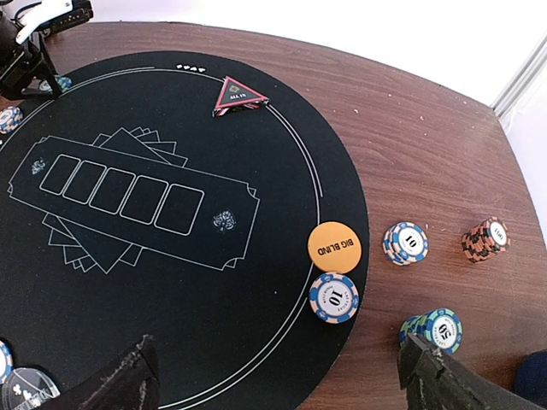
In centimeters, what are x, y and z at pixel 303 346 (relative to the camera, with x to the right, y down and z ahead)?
(2.0, 11.0, 20.3)

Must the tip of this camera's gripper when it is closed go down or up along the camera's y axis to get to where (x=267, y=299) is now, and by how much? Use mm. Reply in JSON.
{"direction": "down", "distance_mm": 21}

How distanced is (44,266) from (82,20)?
0.876 ft

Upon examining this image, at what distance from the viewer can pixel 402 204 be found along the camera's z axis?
290 millimetres

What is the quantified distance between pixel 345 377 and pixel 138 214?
0.721ft

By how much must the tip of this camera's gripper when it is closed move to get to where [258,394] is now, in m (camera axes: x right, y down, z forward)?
(-0.016, 0.084, 0.087)

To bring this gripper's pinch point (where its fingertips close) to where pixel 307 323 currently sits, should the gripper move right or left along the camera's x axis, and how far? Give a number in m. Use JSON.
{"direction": "right", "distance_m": 0.021}

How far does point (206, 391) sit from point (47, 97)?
1.307ft

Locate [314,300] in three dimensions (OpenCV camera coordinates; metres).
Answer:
(0.028, 0.073, 0.209)

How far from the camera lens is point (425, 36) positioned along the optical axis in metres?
0.400

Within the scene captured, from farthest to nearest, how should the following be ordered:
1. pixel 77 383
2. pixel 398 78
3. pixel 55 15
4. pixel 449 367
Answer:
pixel 398 78
pixel 55 15
pixel 77 383
pixel 449 367

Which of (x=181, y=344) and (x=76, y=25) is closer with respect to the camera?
(x=181, y=344)

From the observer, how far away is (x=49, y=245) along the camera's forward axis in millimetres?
203

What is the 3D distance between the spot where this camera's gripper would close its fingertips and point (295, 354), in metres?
0.123

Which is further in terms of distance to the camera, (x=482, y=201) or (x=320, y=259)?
(x=482, y=201)

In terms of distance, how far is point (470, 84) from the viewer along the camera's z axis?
0.458 m

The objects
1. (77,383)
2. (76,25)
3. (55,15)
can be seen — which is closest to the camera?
(77,383)

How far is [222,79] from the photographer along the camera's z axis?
0.343 metres

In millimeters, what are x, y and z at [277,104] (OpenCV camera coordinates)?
(0, -117, 332)

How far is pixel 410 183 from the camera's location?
0.308 meters

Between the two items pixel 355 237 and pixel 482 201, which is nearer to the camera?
pixel 355 237

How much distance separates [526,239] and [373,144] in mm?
268

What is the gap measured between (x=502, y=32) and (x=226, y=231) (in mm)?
562

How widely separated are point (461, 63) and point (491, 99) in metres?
0.125

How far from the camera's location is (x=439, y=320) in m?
0.194

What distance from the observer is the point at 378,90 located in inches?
15.47

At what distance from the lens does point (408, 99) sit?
1.309ft
